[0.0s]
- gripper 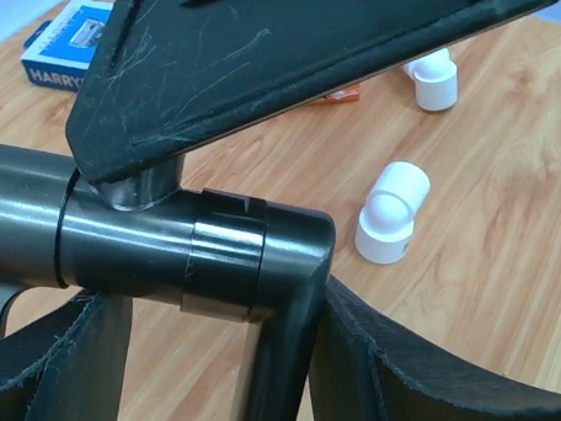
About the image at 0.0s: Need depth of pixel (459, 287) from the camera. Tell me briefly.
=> I'd estimate 379 mm.
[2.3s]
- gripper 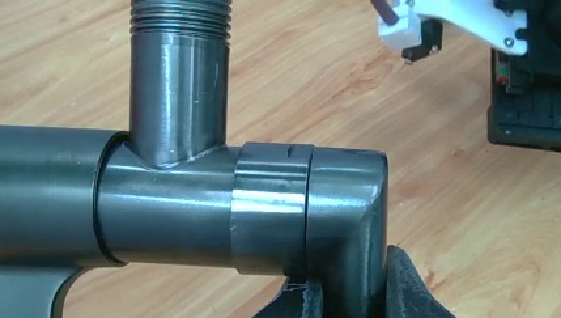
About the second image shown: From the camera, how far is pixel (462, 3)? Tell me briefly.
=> I'd estimate 291 mm.
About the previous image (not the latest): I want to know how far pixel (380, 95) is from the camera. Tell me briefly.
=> Somewhere near 501 mm.
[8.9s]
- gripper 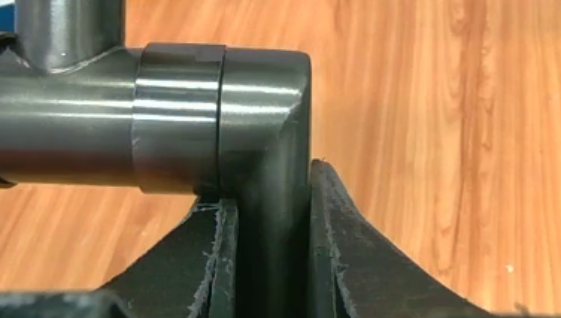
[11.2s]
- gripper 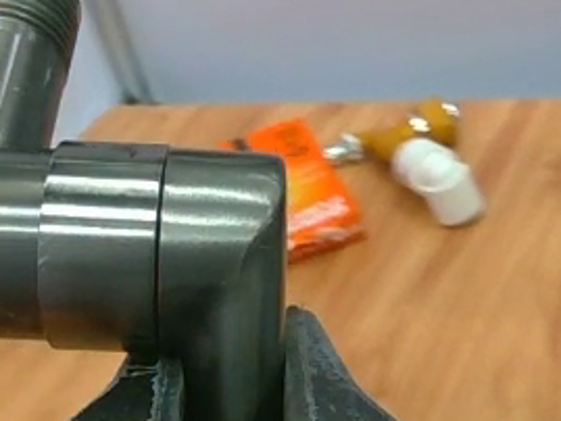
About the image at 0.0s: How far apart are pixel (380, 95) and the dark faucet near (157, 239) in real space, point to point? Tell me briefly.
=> approx 422 mm
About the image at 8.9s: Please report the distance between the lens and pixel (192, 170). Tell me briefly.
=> About 110 mm.
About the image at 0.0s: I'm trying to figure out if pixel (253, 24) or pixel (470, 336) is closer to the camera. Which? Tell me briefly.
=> Looks like pixel (253, 24).
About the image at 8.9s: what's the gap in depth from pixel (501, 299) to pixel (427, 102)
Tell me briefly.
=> Something like 80 mm.
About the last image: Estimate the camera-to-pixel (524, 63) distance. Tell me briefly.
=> Roughly 822 mm from the viewpoint.
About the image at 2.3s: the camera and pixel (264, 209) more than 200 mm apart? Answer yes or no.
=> no
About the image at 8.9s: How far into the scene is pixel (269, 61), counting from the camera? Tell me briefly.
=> About 113 mm from the camera.
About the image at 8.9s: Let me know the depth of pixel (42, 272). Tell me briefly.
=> Around 411 mm.
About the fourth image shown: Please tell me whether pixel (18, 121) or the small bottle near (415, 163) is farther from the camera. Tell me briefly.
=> The small bottle near (415, 163).
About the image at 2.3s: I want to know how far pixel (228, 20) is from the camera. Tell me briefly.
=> Looks like 119 mm.
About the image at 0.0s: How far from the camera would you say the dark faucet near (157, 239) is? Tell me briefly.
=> Roughly 111 mm.
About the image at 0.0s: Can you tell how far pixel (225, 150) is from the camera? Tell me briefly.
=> About 462 mm from the camera.
